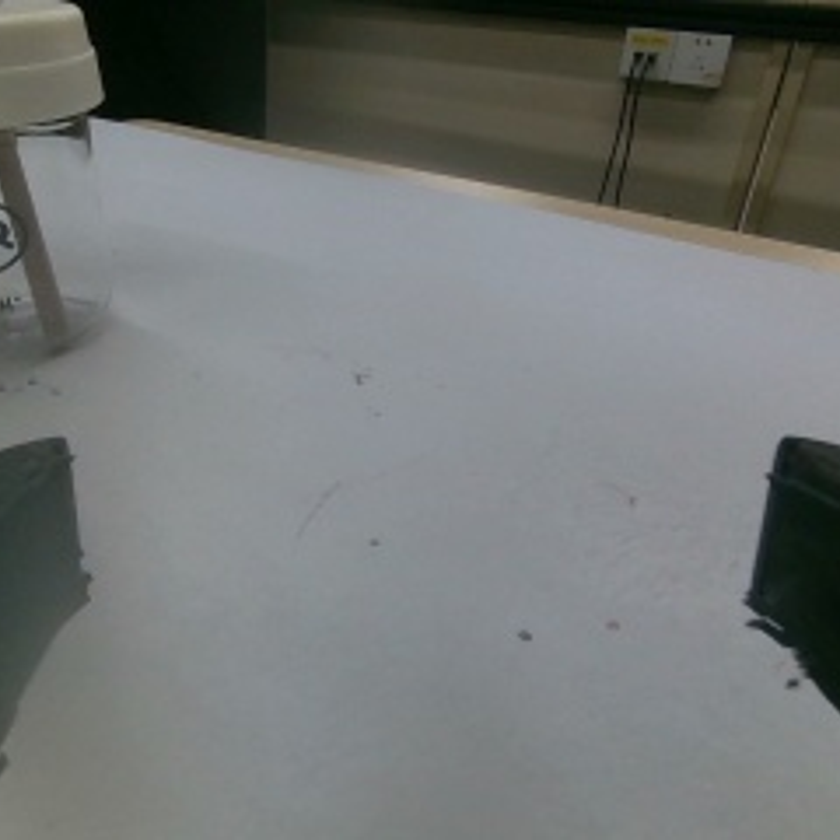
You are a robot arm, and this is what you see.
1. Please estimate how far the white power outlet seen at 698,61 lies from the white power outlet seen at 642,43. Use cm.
10
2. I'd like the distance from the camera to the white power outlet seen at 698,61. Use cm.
128
